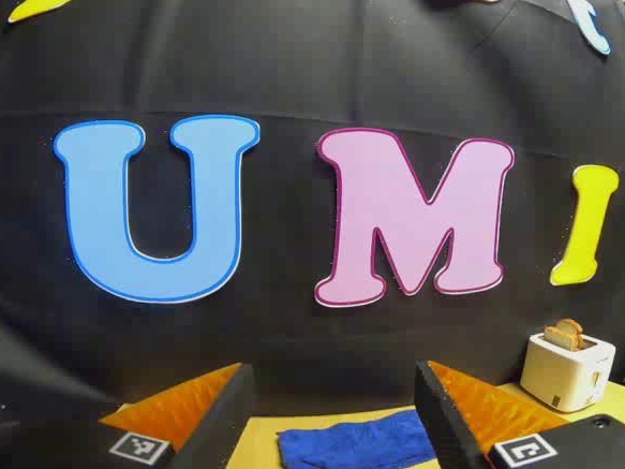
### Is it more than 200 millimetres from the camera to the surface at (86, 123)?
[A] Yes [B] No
[A] Yes

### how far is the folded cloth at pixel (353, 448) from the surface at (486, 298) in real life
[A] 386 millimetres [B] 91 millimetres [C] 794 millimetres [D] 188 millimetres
[A] 386 millimetres

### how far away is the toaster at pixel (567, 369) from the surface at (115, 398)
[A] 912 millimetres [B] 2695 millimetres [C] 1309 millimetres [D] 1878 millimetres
[A] 912 millimetres

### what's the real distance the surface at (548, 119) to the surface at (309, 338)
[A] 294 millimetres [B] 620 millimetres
[B] 620 millimetres

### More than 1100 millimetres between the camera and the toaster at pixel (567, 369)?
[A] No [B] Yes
[A] No

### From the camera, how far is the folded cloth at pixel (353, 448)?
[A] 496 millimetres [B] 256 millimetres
[A] 496 millimetres

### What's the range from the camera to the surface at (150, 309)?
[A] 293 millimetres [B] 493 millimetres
[B] 493 millimetres

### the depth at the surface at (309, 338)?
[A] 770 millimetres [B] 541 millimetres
[B] 541 millimetres

